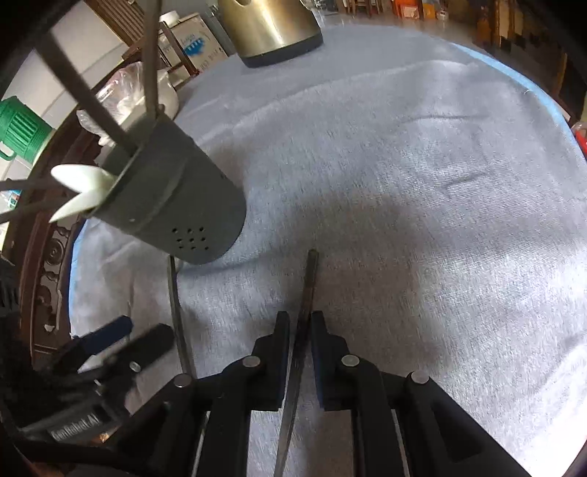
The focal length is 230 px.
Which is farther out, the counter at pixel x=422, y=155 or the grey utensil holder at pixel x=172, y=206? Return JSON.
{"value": "counter"}
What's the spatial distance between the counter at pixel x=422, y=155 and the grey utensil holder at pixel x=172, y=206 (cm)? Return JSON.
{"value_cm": 17.3}
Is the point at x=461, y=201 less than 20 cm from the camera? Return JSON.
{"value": true}
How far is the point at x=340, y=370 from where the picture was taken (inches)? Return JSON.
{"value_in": 2.9}
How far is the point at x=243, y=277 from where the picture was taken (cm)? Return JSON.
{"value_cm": 15.3}
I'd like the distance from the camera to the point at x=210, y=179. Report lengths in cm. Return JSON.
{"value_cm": 12.9}
